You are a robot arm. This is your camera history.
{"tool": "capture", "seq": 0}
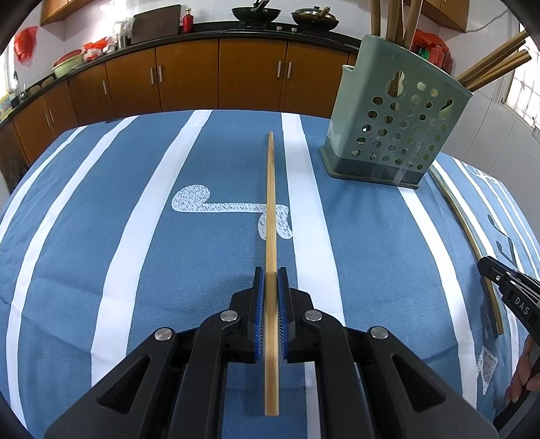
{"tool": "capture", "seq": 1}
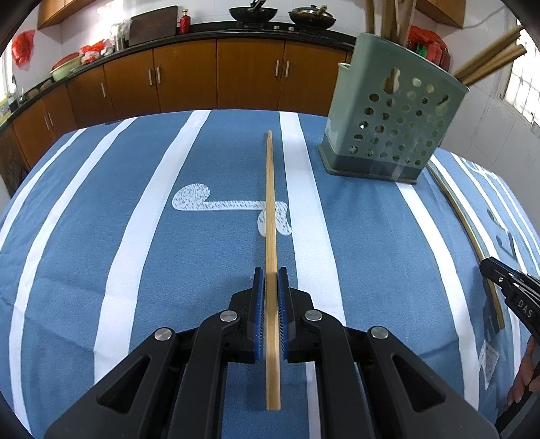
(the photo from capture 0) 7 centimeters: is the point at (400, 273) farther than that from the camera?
yes

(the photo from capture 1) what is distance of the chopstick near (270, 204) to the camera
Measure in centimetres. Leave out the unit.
16.5

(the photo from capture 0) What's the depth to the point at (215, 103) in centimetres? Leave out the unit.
113.7

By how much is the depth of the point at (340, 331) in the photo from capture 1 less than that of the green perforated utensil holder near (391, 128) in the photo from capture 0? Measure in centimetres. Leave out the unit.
9.4

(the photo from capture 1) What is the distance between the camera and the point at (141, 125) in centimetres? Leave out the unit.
25.2

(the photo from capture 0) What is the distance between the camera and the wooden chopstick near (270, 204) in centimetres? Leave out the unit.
16.4

